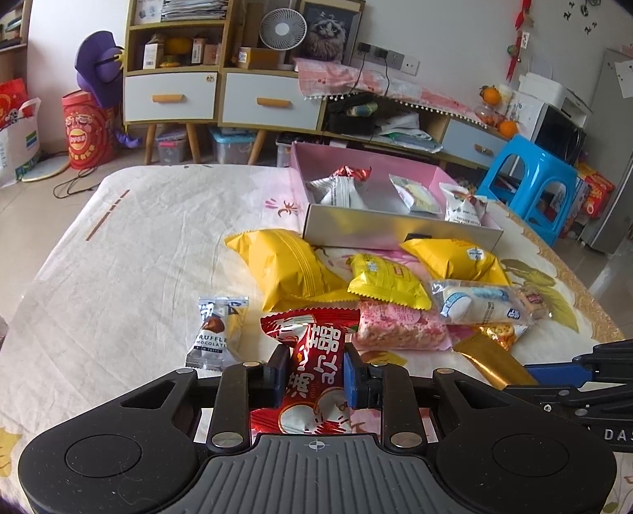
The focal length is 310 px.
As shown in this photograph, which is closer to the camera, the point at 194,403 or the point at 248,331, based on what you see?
the point at 194,403

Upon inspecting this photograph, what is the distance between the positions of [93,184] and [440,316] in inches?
48.97

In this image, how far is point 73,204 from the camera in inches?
32.28

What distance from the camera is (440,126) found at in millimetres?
1180

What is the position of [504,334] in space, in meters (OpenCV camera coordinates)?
(0.172, 0.068, 0.234)

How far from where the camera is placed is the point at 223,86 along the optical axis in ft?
3.09

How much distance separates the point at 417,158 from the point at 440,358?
121.9cm

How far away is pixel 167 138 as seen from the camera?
1063 millimetres

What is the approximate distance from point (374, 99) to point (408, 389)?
4.003 feet

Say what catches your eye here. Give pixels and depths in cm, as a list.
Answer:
- pink open box (400, 229): 31.1 cm
- red candy packet (314, 362): 12.5 cm
- flowered tablecloth (113, 260): 24.4 cm
- small truffle chocolate packet (216, 333): 19.2 cm
- blue stool (531, 182): 95.9 cm
- pink bar (400, 329): 21.5 cm

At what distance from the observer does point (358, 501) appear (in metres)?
0.04

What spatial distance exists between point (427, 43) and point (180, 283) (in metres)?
1.53

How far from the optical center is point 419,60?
119.9 cm

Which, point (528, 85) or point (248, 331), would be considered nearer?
point (248, 331)

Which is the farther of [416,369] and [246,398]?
[416,369]

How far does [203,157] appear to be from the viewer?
46.30 inches

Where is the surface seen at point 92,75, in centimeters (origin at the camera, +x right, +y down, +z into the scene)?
(-85.7, -72.1, 78.0)

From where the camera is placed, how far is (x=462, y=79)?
124.8cm
